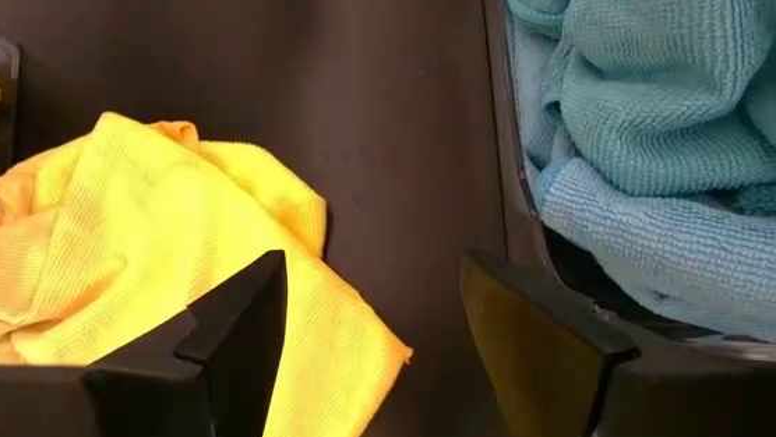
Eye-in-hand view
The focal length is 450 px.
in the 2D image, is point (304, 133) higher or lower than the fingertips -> higher
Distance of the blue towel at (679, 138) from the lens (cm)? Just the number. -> 13.3
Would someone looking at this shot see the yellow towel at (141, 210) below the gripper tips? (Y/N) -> N
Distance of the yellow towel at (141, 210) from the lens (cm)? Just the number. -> 23.5
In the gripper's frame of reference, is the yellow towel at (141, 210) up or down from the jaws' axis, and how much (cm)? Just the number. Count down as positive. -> 3.0
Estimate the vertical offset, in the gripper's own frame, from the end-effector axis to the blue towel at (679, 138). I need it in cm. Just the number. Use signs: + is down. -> -2.7
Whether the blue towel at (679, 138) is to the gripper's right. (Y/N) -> Y
